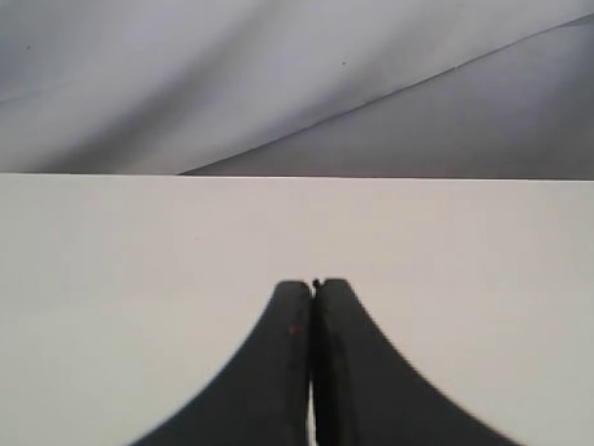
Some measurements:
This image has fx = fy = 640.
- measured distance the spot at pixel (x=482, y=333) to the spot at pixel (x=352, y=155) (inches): 21.9
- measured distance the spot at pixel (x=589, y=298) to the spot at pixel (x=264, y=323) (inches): 19.6
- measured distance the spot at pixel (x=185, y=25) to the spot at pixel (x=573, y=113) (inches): 25.0
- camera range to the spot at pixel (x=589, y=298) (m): 0.529
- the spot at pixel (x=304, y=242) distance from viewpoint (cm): 58.7
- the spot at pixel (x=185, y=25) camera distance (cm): 85.3
